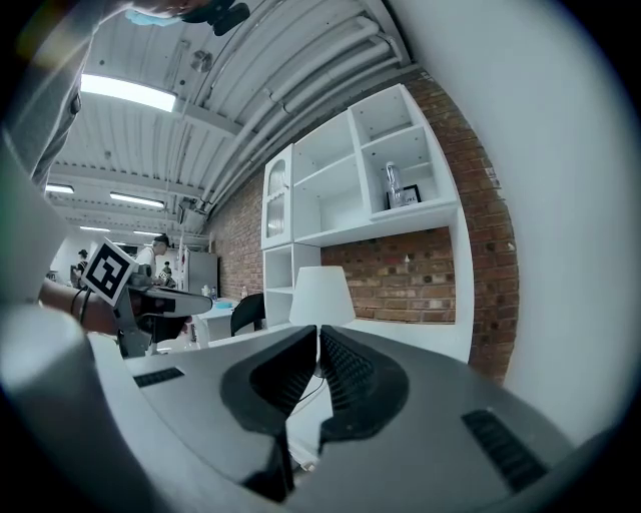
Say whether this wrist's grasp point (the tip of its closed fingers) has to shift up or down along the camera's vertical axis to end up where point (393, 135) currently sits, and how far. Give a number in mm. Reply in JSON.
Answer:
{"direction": "up", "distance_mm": 487}

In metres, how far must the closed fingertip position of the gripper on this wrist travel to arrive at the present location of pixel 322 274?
0.33

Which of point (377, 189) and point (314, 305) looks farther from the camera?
point (377, 189)

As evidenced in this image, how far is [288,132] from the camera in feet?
4.44

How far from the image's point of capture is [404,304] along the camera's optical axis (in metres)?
0.68

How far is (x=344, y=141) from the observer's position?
803 mm

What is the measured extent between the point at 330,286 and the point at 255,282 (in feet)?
4.47

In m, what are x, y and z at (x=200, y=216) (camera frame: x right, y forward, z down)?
(-3.101, 3.256, -0.940)

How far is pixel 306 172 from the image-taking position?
2.975 feet

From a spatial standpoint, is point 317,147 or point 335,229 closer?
point 335,229

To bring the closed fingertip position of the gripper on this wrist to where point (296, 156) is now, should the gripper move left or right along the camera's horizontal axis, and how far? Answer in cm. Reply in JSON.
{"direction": "left", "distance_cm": 14.7}

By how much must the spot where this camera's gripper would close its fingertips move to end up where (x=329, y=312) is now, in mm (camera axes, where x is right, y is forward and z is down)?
(27, 298, 109)

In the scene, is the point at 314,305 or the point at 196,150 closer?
the point at 314,305

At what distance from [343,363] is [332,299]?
0.34 m

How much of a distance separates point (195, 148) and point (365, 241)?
262.2cm

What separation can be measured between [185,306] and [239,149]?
7.503 feet

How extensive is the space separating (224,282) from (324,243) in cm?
214.1

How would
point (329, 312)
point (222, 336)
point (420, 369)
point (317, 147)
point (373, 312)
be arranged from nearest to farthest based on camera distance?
point (420, 369), point (329, 312), point (373, 312), point (317, 147), point (222, 336)

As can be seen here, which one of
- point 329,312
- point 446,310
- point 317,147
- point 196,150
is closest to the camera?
point 329,312

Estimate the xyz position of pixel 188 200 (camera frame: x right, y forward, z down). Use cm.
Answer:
(-314.7, 282.6, -124.8)

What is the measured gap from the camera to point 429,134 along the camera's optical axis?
0.37 metres

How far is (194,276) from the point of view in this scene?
2.02m

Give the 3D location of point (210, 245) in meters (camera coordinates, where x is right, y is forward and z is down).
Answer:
(-2.347, 2.812, -0.160)

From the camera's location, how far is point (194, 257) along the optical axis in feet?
6.76

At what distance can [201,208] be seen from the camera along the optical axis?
272.6 cm

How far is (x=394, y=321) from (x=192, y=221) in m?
4.96

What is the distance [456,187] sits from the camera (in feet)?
1.14
